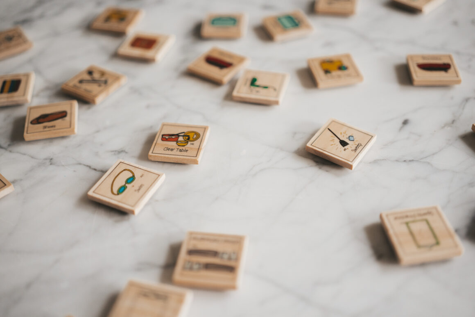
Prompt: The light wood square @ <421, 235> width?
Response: 2.2 cm

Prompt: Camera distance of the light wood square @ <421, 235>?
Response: 19.4 cm

